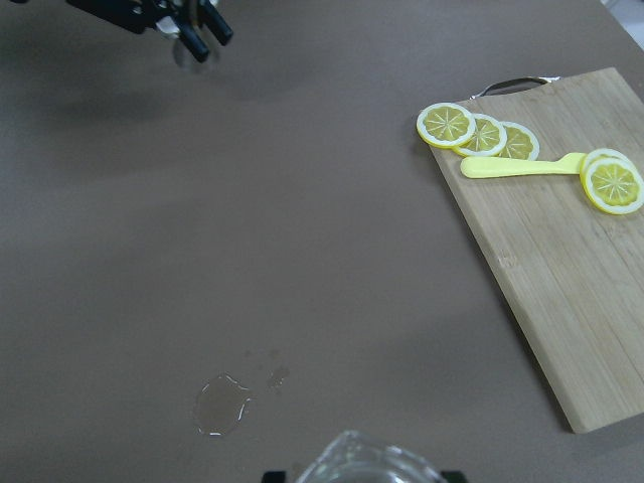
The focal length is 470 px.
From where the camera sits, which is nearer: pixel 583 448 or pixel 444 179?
pixel 583 448

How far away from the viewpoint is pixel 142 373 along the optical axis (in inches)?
14.81

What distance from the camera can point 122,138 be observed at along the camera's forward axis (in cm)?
48.7

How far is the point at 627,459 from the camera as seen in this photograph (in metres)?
0.351

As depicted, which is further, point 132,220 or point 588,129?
point 588,129

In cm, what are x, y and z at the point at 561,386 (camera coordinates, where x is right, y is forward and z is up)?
(18.6, 36.2, -11.4)

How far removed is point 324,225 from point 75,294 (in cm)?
22.9

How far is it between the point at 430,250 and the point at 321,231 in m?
0.103

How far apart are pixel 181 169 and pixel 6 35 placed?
310mm

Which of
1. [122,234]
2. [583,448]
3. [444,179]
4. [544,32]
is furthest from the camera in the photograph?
[544,32]

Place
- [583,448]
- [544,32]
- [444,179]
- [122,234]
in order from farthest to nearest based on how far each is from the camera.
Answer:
[544,32] > [444,179] > [122,234] > [583,448]

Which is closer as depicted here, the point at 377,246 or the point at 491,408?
the point at 491,408

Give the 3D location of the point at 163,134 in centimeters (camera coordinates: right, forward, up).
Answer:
(-16.9, 49.1, 11.2)

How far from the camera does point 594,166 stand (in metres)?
0.439

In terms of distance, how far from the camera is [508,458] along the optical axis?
0.351m

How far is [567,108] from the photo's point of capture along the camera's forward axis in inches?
19.43

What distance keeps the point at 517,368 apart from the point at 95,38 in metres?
0.583

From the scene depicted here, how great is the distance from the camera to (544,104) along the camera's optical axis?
1.625 ft

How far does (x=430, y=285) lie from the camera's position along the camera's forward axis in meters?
0.416

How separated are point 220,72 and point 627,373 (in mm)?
494

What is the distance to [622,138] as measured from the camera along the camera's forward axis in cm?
47.5

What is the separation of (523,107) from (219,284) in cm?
36.3

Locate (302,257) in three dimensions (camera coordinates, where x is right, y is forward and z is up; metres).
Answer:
(-0.019, 0.427, -0.016)
